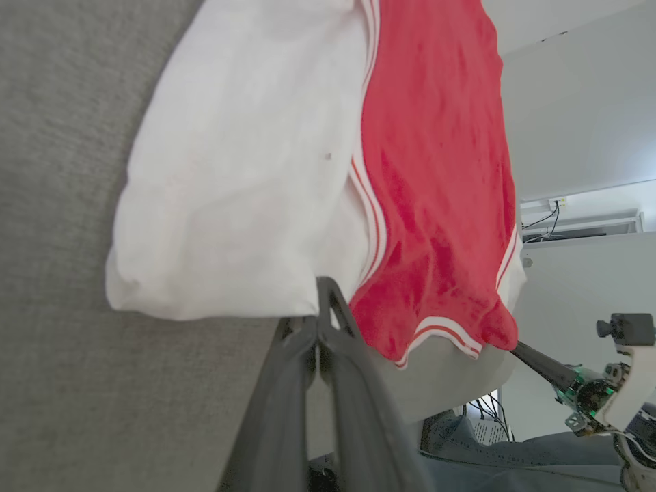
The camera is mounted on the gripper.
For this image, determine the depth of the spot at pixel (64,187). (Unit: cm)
Approximately 8.5 cm.
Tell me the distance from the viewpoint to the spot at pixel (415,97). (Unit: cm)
Approximately 19.8 cm.
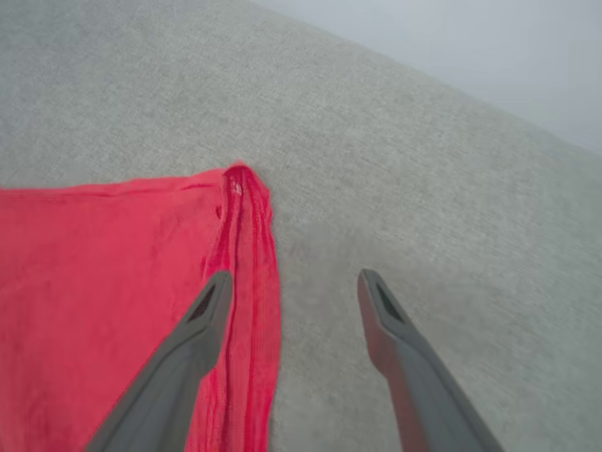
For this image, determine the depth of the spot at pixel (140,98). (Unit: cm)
Approximately 23.1 cm.
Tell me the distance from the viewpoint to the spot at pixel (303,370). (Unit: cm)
Approximately 17.8 cm.
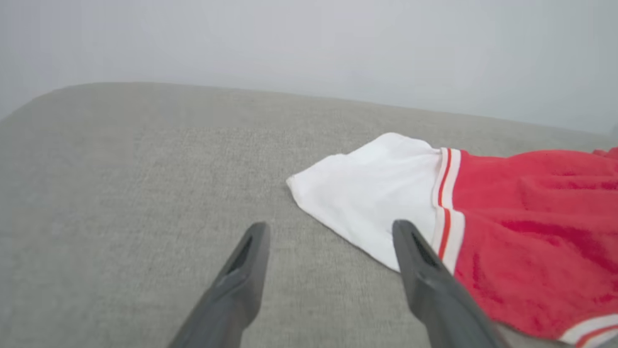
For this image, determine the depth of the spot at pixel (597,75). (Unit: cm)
Approximately 53.6 cm.
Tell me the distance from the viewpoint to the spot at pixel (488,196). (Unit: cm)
Approximately 23.5 cm.
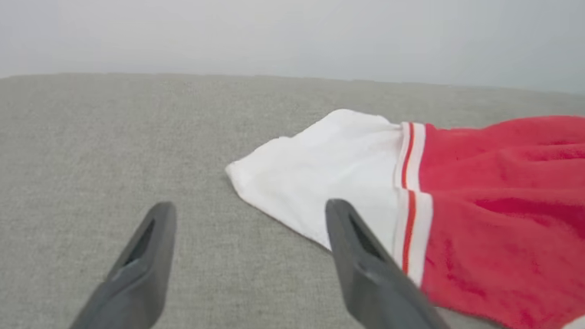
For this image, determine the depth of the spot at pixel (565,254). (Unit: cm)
Approximately 22.7 cm.
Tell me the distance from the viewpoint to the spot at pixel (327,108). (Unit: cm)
Approximately 36.3 cm.
